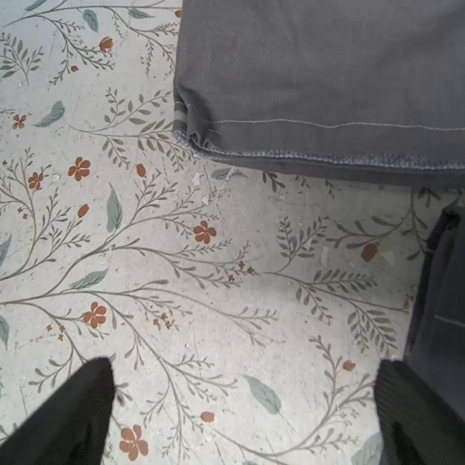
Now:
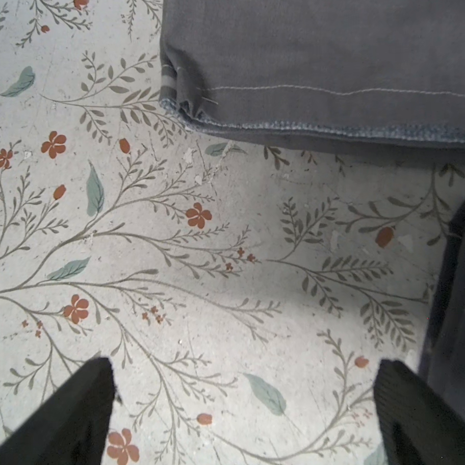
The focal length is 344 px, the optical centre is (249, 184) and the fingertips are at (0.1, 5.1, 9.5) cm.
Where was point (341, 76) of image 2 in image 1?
[328, 111]
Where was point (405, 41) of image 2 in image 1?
[383, 82]
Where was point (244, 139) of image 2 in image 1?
[245, 165]
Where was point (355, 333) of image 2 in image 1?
[343, 339]
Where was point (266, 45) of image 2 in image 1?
[264, 85]
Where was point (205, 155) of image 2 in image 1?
[211, 179]
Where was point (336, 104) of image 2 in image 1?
[323, 135]
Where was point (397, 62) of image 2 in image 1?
[377, 100]
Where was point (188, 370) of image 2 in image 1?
[193, 372]
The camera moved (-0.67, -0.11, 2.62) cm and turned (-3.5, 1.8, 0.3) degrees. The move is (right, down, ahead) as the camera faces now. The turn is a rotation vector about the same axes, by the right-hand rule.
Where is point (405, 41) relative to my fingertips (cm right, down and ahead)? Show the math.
Same point in image 1: (383, 82)
Lens distortion: small
Without the rotation = (383, 82) rotated by (3.5, -1.8, -0.3) degrees = (373, 59)
Shift in x = 373 − 405 = -32 px
Pixels from centre = 373 − 249 = 124 px
Depth = (focal length × move right − pixels from centre × move ahead) ÷ shift = (344 × (-0.67) − 124 × 2.62) ÷ (-32) = (-230.48 − 324.88) ÷ (-32) = -555.36 ÷ (-32) = 17.4 cm
Right of the camera ≈ 7.9 cm
Down from the camera ≈ -6.7 cm
Offset = (right, down, depth) − fingertips = (7.9, -6.7, 17.4) − (0.1, 5.1, 9.5) = (7.8, -11.8, 7.9) cm
Between the fingers? no
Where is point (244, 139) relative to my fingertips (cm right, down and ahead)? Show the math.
Same point in image 1: (245, 165)
Lens distortion: small
Without the rotation = (245, 165) rotated by (3.5, -1.8, -0.3) degrees = (234, 144)
Shift in x = 234 − 244 = -10 px
Pixels from centre = 234 − 249 = -15 px
Depth = (focal length × move right − pixels from centre × move ahead) ÷ shift = (344 × (-0.67) − (-15) × 2.62) ÷ (-10) = (-230.48 − (-39.3)) ÷ (-10) = -191.18 ÷ (-10) = 19.1 cm
Right of the camera ≈ -0.2 cm
Down from the camera ≈ -2.3 cm
Offset = (right, down, depth) − fingertips = (-0.2, -2.3, 19.1) − (0.1, 5.1, 9.5) = (-0.3, -7.4, 9.6) cm
Between the fingers? no
